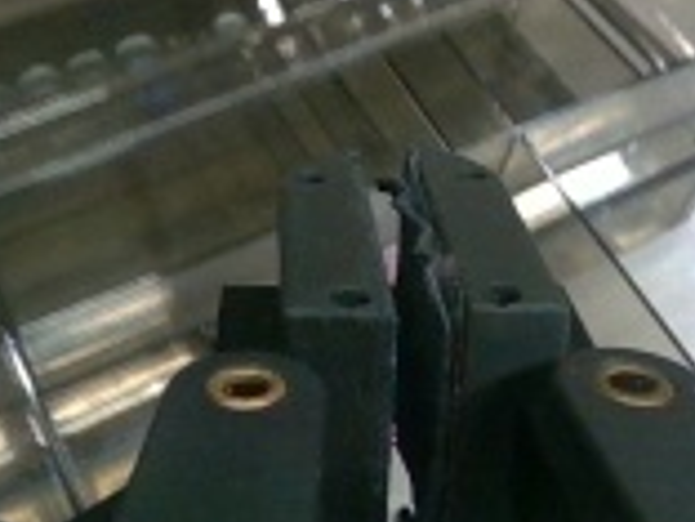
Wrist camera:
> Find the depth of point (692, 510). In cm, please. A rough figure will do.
About 6 cm from the camera.
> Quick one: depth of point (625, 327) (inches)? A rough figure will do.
Somewhere near 9 in.
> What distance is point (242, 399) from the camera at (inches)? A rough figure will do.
Close to 3 in.
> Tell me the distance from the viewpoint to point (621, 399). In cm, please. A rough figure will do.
Somewhere near 7 cm.
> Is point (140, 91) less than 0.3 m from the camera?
Yes.
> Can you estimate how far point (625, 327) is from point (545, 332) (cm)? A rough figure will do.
Best guess: 15 cm.
